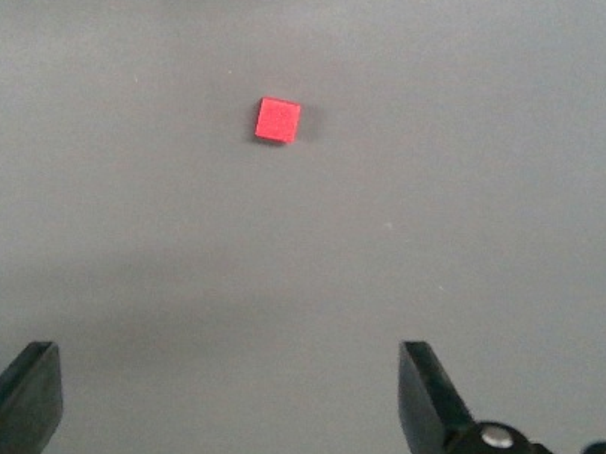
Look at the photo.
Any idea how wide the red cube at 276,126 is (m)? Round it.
0.04m.
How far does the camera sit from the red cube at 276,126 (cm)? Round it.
55cm.
